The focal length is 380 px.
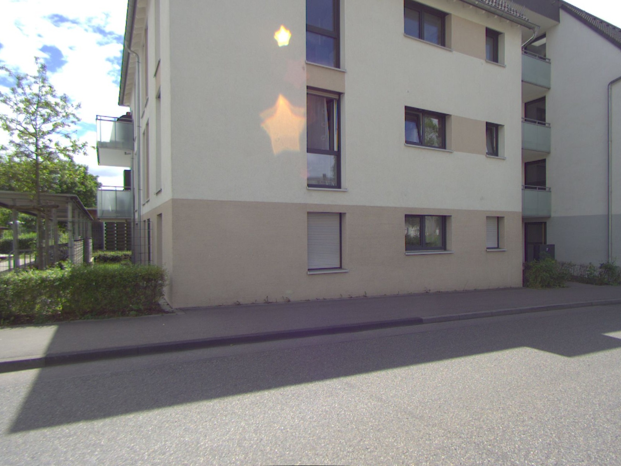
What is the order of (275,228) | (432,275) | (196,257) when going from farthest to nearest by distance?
(432,275), (275,228), (196,257)

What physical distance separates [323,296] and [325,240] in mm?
1333

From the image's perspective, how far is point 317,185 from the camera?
9.05m

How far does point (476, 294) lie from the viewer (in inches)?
391

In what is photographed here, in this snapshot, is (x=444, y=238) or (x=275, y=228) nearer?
(x=275, y=228)

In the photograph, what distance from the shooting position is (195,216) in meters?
7.73

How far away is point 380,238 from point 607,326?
4.93 meters

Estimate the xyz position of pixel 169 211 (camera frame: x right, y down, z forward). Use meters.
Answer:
(-2.76, -0.41, 7.49)

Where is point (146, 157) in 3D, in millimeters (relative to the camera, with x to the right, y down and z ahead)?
(-5077, -2233, 11801)

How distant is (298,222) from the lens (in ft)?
29.1

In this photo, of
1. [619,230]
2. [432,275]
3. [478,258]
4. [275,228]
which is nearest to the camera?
[275,228]

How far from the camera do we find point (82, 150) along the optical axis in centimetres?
832

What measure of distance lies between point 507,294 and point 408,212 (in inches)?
133

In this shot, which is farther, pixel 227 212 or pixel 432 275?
pixel 432 275

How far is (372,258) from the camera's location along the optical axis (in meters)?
9.88

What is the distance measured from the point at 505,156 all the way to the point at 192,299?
34.7ft

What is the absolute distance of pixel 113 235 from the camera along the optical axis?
80.4ft

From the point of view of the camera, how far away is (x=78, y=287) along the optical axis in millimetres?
6541

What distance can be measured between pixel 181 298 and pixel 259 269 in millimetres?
1710

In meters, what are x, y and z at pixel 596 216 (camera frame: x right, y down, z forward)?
(11.96, -0.67, 15.99)

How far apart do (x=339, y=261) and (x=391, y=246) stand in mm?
1576

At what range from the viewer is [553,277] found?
13.2m

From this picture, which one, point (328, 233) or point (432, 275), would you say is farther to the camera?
point (432, 275)
